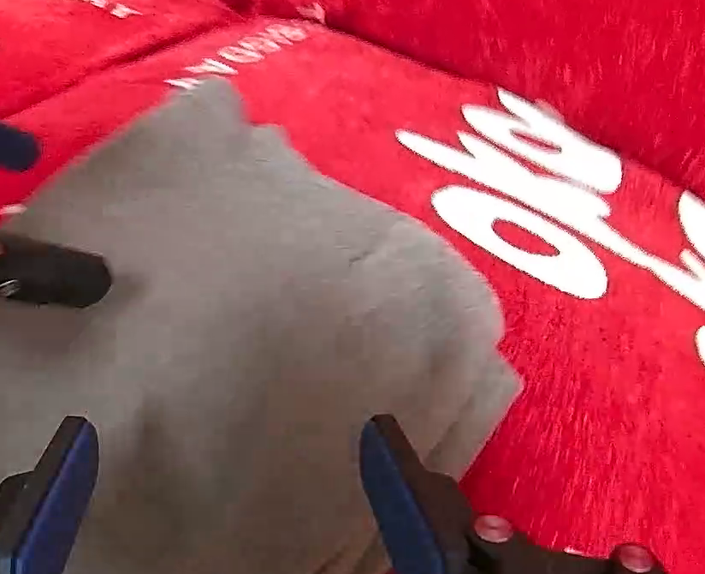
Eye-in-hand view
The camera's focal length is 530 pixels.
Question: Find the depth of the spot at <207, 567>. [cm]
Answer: Close to 13.4 centimetres.

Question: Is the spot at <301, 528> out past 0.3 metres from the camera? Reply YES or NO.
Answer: NO

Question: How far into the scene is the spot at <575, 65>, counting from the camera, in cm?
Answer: I'd estimate 38.0 centimetres.

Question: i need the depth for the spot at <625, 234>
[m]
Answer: Somewhere near 0.353 metres.

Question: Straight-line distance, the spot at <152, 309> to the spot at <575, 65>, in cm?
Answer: Somewhere around 37.6 centimetres.

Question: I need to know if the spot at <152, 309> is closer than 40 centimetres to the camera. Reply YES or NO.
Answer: YES

